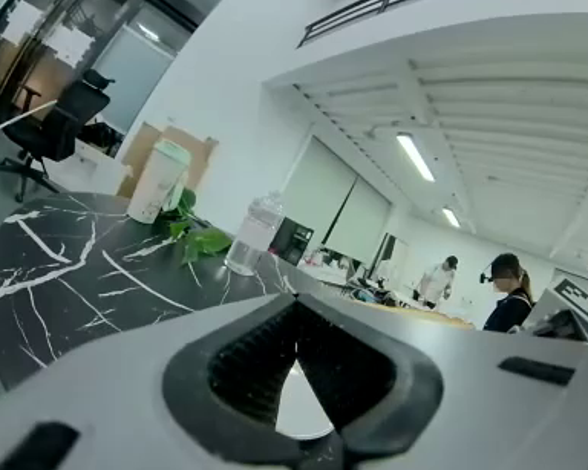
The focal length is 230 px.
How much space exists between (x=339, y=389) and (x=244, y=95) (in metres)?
3.436

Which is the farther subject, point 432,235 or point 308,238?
point 432,235

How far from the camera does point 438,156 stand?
2940 millimetres

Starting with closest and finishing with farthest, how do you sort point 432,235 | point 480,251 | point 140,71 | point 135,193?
point 135,193 → point 140,71 → point 480,251 → point 432,235

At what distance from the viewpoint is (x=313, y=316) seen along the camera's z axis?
101 millimetres

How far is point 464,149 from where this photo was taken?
2.510 meters

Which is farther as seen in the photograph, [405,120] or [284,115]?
[284,115]

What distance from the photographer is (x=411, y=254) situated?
5761 mm

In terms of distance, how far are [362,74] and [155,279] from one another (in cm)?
283.2

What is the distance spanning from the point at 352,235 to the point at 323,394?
536.7 cm

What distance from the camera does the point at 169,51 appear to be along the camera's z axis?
2.235 metres

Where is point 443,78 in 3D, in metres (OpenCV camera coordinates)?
(1.448, -1.413, 1.636)

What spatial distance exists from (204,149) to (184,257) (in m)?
2.754

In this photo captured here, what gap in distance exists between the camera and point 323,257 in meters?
5.033

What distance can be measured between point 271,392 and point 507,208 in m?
4.976

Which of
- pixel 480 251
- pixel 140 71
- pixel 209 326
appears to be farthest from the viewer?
pixel 480 251

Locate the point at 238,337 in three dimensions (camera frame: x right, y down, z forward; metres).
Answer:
(-0.019, 0.036, 0.078)

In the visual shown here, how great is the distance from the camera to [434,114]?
214.4 centimetres

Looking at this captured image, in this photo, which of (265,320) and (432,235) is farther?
(432,235)

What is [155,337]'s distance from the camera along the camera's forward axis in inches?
2.88

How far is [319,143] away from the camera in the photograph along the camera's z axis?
12.974 ft

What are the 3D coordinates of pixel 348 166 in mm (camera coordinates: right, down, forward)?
(1117, -1378, 4475)

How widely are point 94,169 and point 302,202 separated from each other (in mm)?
3258
